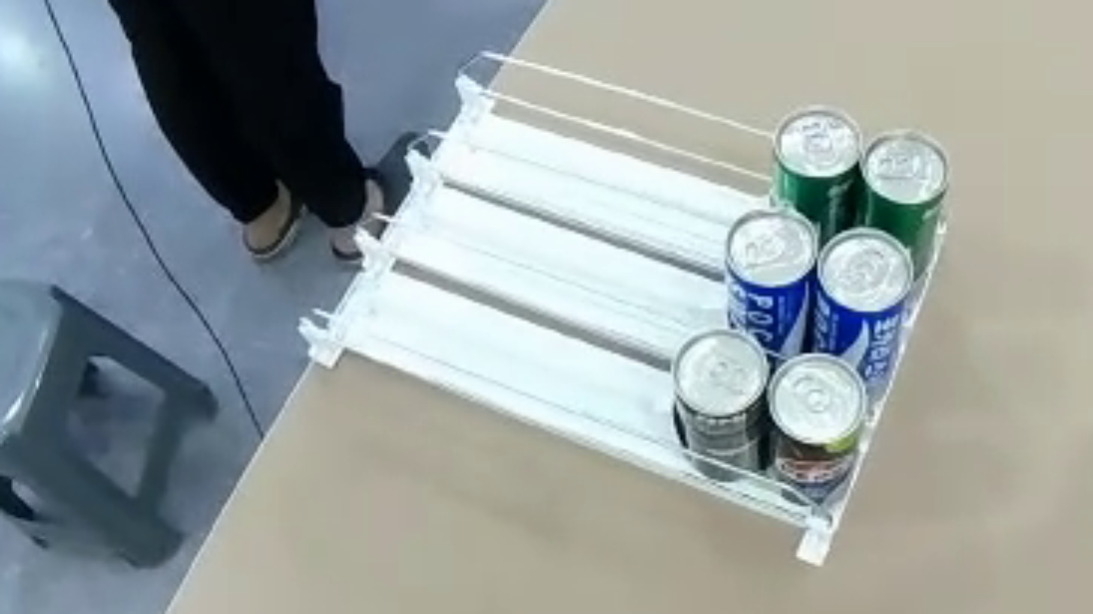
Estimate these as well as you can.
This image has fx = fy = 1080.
Would a ruler show the blue beverage can near (771, 241) as wider than 9 centimeters? -> nope
